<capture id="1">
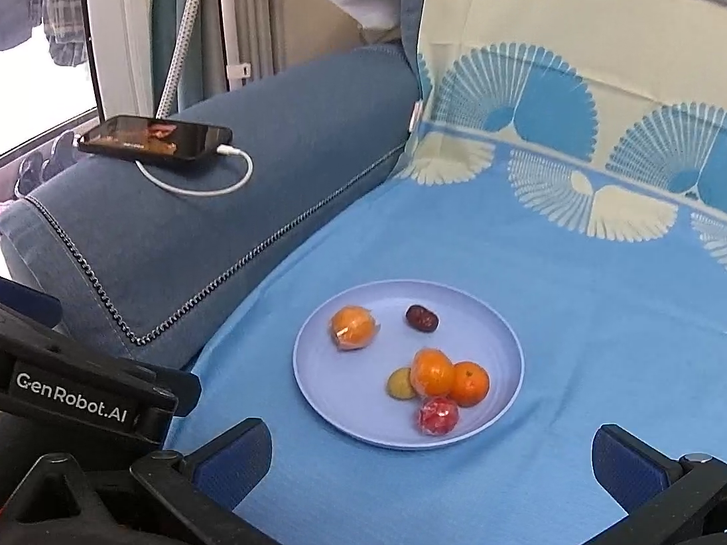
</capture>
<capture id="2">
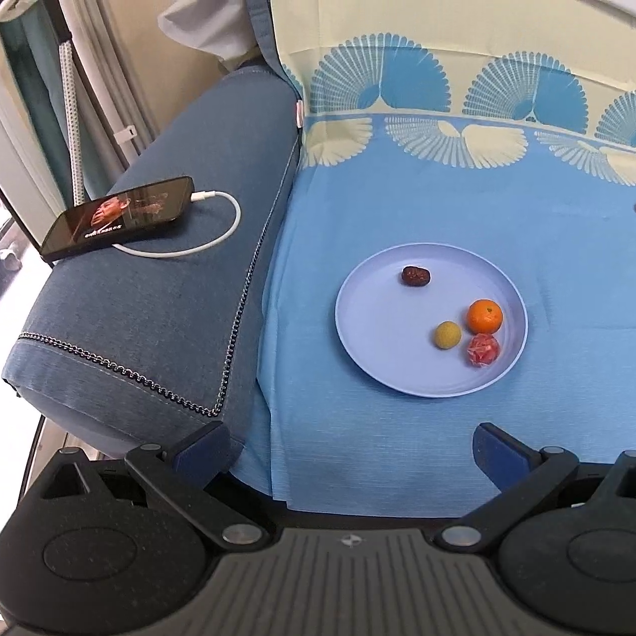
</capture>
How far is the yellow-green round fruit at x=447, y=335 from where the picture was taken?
0.361 meters

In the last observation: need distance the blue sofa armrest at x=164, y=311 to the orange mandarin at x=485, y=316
0.296 meters

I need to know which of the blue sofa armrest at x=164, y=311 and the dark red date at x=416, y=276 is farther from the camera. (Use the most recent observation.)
The dark red date

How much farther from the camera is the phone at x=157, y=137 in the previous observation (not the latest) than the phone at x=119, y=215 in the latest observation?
0.130 meters

